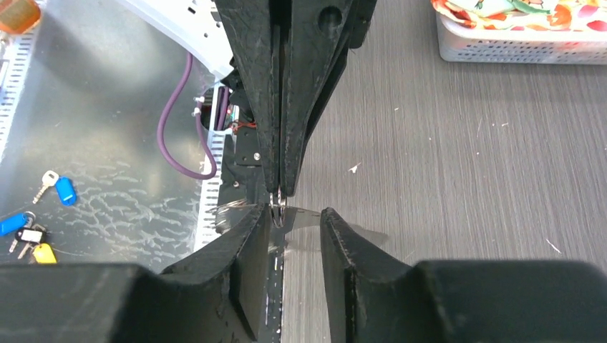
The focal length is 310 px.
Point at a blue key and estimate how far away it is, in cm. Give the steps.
Pixel: (64, 187)
Edges: (60, 177), (71, 205)
Apparent size = √((71 - 60)² + (205 - 177)²) = 30 px
Real size ≈ 4.7 cm
Distance = focal length × real size / apparent size = 310 × 4.7 / 30 = 48.6 cm
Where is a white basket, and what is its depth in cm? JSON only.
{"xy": [469, 46], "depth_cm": 44.2}
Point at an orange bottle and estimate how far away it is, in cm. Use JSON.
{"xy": [18, 17], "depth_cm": 52.4}
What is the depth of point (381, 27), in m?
0.531
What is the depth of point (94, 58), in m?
0.536
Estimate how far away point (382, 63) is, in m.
0.512
